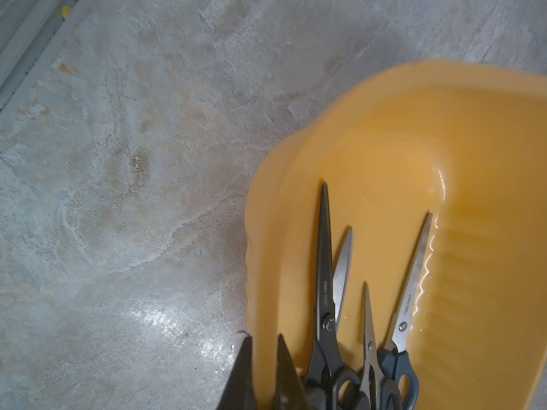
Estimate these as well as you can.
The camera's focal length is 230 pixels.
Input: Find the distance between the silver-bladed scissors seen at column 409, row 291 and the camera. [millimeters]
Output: Estimated at 177 mm.
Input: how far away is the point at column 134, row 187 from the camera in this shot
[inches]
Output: The camera is 5.8 in from the point at column 134, row 187.
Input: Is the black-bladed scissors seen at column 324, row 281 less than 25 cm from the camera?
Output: Yep
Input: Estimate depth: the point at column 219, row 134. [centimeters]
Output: Around 15.7 cm.
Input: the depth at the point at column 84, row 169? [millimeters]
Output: That's 140 mm.
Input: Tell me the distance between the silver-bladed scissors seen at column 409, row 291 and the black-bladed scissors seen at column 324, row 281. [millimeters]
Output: The distance is about 78 mm.
